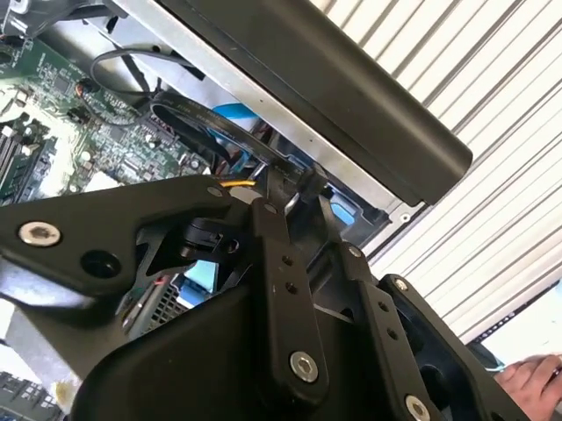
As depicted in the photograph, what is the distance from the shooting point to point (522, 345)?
575 mm

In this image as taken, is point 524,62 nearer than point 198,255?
No

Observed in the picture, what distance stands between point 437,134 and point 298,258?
0.104m

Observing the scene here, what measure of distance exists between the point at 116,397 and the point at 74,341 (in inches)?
0.69

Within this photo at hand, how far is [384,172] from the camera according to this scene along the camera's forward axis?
0.162m

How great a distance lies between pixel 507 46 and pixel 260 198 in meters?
0.294

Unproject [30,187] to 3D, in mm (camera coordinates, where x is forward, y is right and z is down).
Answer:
(347, -253, -23)

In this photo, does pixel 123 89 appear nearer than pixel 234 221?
No

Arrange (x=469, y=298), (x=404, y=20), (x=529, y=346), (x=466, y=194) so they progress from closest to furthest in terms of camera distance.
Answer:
(x=404, y=20) < (x=466, y=194) < (x=469, y=298) < (x=529, y=346)

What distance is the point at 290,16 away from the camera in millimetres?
138

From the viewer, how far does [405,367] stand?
0.243 feet

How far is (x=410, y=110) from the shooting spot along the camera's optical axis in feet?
0.506

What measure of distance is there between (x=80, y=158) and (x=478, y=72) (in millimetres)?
373

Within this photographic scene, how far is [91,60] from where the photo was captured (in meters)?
0.303

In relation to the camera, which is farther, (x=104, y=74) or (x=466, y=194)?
(x=466, y=194)

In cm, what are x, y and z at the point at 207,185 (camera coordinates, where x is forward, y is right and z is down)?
(11.2, -2.3, -0.8)

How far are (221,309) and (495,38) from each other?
332 mm

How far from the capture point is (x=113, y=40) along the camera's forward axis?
21.0cm

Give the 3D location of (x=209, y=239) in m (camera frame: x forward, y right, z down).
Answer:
(0.108, -0.022, 0.009)

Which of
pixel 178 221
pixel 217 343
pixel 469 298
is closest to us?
pixel 217 343

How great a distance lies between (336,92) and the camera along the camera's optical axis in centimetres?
14.8

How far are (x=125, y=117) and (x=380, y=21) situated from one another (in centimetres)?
23.7

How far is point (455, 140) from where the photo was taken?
6.32 inches
